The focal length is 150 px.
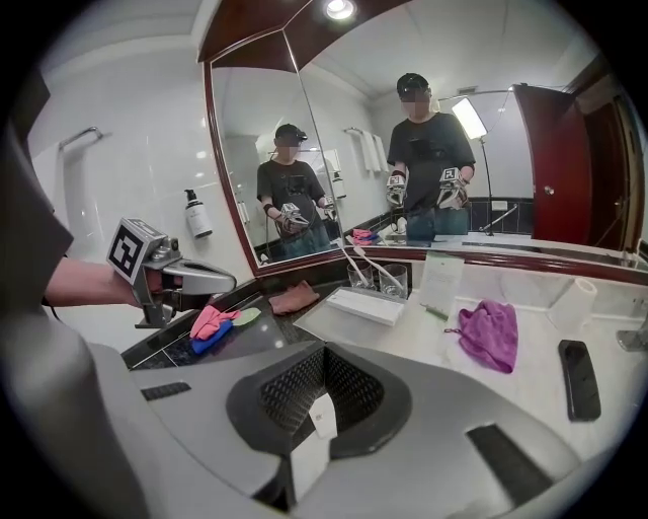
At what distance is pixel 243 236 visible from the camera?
1.801ft

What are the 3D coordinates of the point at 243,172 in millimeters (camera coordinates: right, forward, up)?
(-305, 481, 335)

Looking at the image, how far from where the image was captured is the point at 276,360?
0.247ft

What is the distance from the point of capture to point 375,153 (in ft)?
3.767

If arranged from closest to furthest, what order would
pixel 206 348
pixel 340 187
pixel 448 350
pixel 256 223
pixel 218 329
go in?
pixel 448 350 < pixel 206 348 < pixel 218 329 < pixel 256 223 < pixel 340 187

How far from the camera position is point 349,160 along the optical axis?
1.029 meters

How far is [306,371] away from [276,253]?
54.0cm

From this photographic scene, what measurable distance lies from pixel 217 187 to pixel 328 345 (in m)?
0.646

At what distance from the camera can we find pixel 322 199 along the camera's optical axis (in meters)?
0.495

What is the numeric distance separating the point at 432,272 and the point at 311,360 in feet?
1.159

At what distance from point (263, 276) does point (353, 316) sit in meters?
0.422

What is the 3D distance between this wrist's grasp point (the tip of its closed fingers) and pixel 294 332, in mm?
332

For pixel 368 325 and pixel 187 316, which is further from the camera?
pixel 187 316

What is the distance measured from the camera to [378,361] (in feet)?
0.250

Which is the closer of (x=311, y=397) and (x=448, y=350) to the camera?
(x=311, y=397)

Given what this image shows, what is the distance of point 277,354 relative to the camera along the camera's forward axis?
0.083m

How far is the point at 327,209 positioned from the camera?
1.665 ft

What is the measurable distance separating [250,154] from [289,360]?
0.649m

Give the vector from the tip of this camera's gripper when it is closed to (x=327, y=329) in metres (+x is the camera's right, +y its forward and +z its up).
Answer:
(0.012, 0.217, -0.097)

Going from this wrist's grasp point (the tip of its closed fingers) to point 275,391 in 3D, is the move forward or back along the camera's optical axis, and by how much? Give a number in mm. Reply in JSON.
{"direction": "back", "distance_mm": 48}

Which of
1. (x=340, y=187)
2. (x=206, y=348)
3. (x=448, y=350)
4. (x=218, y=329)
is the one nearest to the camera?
(x=448, y=350)

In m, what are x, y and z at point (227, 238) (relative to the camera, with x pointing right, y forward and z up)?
(-0.372, 0.517, 0.091)

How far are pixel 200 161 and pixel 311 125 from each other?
1.379 ft

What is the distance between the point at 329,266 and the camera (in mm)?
578

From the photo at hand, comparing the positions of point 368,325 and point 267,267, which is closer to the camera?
point 368,325

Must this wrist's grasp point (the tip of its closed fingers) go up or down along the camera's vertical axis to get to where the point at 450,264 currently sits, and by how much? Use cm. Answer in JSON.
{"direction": "up", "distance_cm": 5.0}

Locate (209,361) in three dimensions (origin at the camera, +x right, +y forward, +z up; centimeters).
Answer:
(-33.6, 33.1, -28.5)
